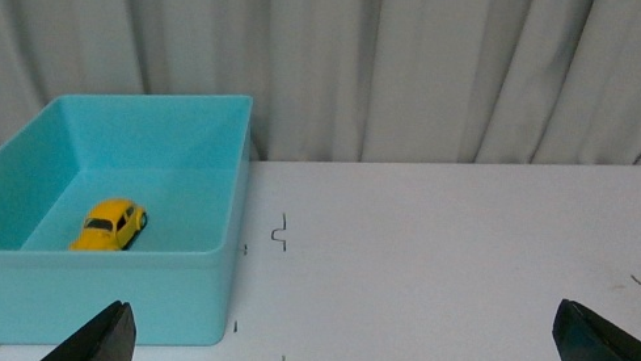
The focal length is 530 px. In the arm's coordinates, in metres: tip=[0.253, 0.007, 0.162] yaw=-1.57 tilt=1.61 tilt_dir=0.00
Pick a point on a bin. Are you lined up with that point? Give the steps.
Bin: pixel (93, 299)
Spot straight below the gripper: below the image
Error right in the image ≈ -0.149 m
Error up in the image ≈ 0.228 m
Image right, in the arm's axes = (cos(yaw), sin(yaw)) = (cos(-1.57), sin(-1.57)) = (0.001, -1.000)
Image up, in the arm's axes = (-sin(yaw), cos(yaw)) = (1.000, 0.001)
Move = error right × image right + error up × image up = -0.149 × (0.001, -1.000) + 0.228 × (1.000, 0.001) = (0.228, 0.149) m
Target = tip + move = (0.253, 0.007) + (0.228, 0.149) = (0.481, 0.156) m
Distance to move = √(0.228² + 0.149²) = 0.272 m
Lined up (within 0.02 m)? 0.272 ≥ 0.02, so no
